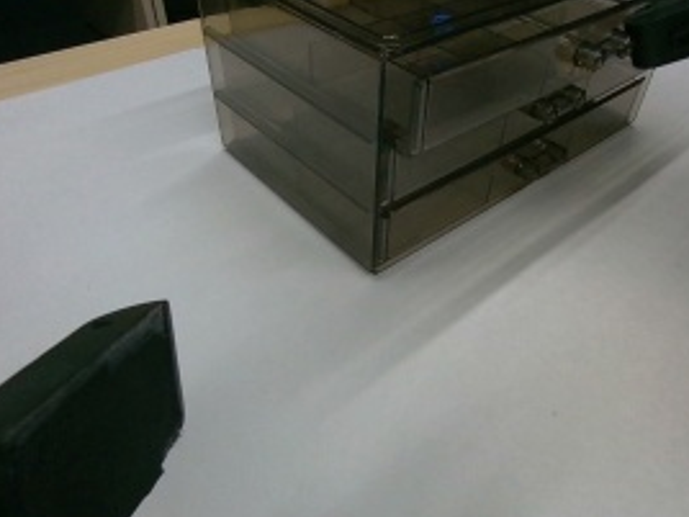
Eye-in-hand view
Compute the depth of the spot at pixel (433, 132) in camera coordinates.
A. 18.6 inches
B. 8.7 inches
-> B. 8.7 inches
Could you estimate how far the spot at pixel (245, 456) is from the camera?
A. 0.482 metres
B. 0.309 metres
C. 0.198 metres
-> C. 0.198 metres
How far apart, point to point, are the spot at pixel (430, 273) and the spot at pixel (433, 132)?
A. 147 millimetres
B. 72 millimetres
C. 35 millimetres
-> B. 72 millimetres
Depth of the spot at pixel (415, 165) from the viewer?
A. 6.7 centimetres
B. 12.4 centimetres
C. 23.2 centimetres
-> C. 23.2 centimetres
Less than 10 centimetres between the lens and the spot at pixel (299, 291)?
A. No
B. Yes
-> A. No
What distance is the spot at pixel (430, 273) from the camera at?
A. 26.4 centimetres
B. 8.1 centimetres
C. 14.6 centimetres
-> A. 26.4 centimetres
